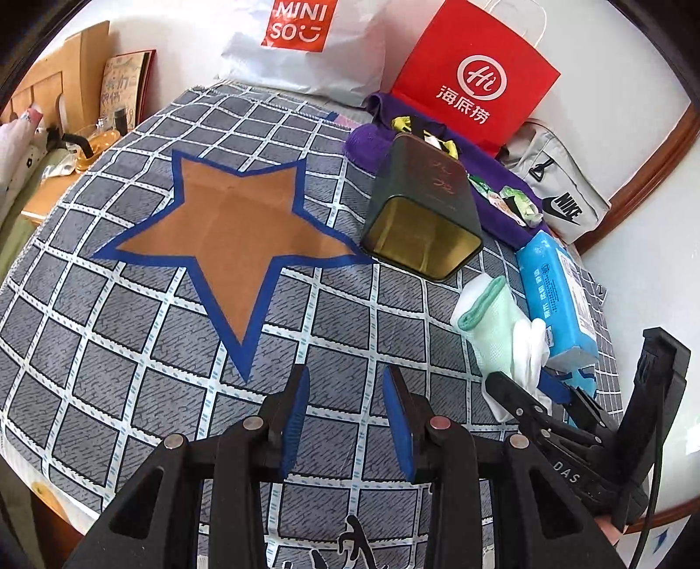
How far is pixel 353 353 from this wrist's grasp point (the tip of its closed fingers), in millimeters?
29

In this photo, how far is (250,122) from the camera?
234 millimetres

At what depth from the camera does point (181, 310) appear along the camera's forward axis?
132 millimetres

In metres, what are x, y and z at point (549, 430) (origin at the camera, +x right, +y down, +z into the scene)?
(0.119, 0.074, 0.111)

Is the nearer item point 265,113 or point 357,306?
point 357,306

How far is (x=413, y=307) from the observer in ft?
0.637

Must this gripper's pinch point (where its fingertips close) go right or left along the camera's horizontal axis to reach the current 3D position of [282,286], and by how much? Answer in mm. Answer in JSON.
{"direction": "left", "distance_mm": 38}

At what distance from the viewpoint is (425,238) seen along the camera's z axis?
0.180 m

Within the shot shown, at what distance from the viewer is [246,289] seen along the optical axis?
0.500ft

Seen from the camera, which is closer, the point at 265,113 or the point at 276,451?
the point at 276,451

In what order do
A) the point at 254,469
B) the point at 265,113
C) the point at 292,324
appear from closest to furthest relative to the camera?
the point at 254,469, the point at 292,324, the point at 265,113

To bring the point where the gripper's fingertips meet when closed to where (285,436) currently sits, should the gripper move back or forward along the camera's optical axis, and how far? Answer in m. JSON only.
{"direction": "back", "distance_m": 0.057}

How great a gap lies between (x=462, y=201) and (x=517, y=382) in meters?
0.142

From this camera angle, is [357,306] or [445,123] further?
[445,123]

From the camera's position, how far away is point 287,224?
0.186 metres

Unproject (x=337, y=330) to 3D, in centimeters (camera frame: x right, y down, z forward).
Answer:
(-0.5, 1.6, 16.2)

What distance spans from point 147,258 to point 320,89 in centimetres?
32.7

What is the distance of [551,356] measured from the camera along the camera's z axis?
21.2 centimetres

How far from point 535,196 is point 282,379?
52.3 cm

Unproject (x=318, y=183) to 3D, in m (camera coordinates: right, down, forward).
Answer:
(-0.024, -0.105, 0.218)

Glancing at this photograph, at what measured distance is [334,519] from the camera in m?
0.110

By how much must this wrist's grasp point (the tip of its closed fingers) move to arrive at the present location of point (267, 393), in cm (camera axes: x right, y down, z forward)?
(-4.1, 1.2, 0.2)

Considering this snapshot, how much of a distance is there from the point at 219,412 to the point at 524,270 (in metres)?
0.346

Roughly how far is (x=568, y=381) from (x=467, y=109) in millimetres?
435

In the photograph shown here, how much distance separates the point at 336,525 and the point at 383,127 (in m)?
0.421

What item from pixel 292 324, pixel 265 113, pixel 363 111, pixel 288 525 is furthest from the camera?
pixel 363 111

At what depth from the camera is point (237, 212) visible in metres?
0.174
